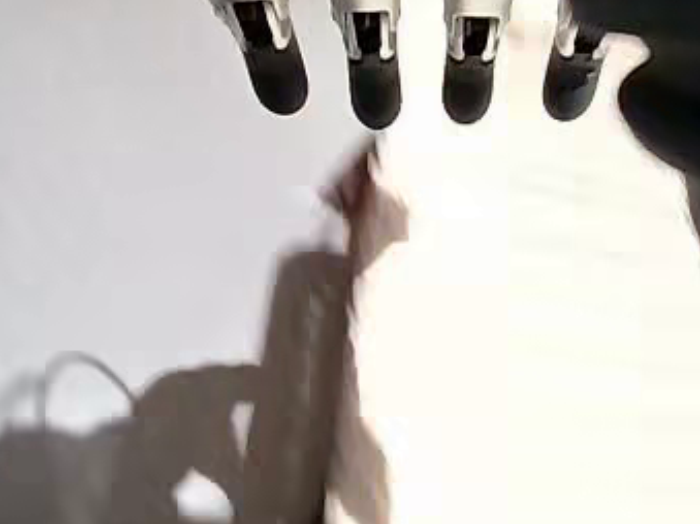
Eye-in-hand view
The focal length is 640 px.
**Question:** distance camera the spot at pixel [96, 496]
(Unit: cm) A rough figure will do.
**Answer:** Around 48 cm.

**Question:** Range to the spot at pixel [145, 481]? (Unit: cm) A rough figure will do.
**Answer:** Around 49 cm.

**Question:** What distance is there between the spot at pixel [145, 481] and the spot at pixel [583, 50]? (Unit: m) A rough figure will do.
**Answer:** Around 0.46 m.

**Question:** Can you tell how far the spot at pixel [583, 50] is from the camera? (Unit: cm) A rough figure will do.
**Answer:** Around 15 cm.

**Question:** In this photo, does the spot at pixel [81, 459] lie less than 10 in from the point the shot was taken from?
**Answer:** No.

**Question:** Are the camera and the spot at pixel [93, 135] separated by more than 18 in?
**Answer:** Yes.

